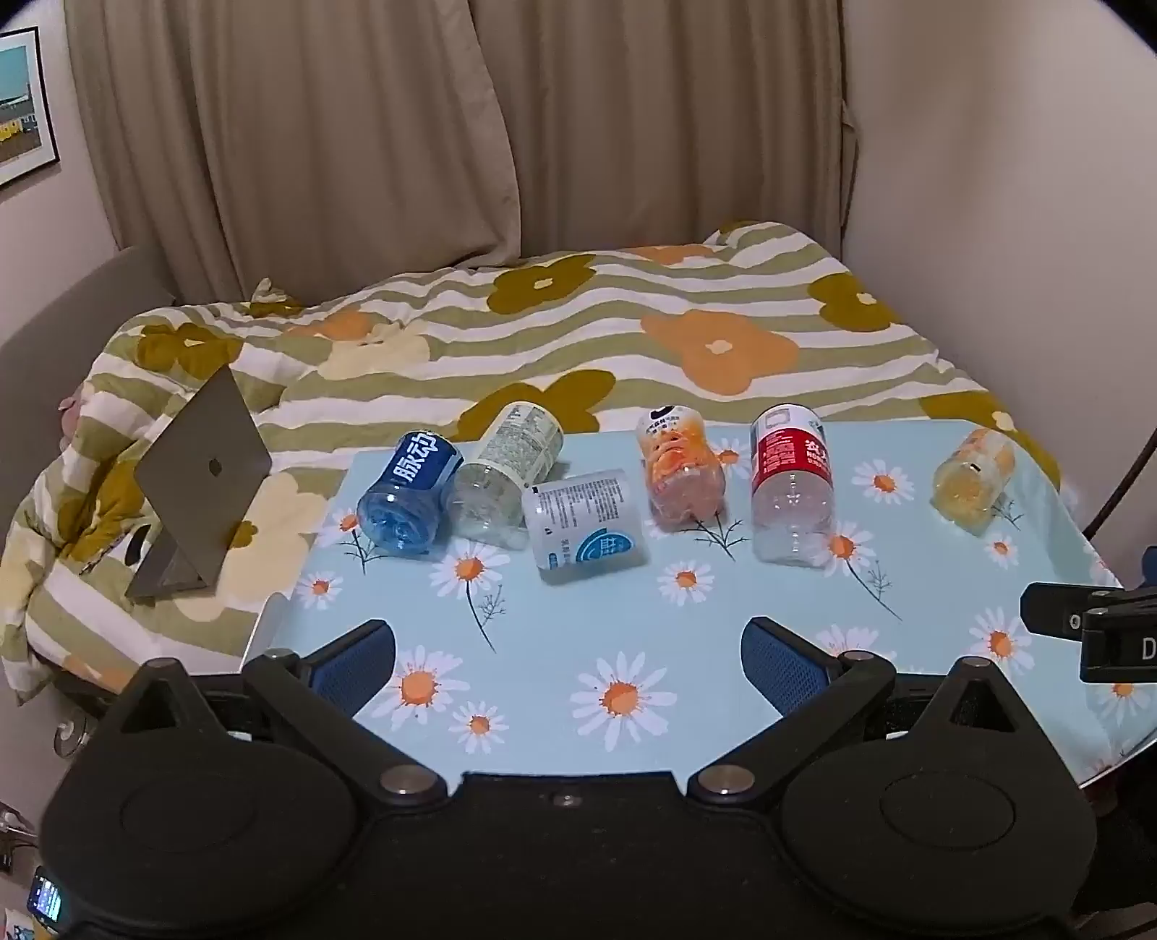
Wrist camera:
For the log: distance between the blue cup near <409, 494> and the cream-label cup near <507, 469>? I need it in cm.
~7.4 centimetres
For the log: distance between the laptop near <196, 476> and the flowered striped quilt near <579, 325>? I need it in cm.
~70.3 centimetres
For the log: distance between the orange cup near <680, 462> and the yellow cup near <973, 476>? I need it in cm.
~24.5 centimetres
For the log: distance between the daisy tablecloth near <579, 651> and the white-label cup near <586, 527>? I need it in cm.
~8.2 centimetres
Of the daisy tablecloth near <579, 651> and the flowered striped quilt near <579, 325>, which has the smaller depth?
The daisy tablecloth
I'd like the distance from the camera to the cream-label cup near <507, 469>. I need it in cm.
~39.0 centimetres
